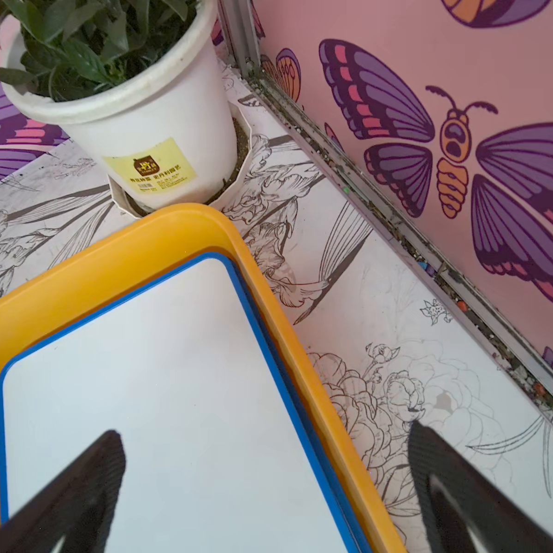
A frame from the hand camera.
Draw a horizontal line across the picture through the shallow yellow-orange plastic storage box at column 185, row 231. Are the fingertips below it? Yes.
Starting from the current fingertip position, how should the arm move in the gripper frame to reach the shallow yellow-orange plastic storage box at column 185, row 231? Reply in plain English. Relative to the gripper's fingertips, the shallow yellow-orange plastic storage box is positioned 7 cm to the left, 0 cm up and 18 cm forward.
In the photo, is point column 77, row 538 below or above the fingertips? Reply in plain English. In the photo, point column 77, row 538 is below the fingertips.
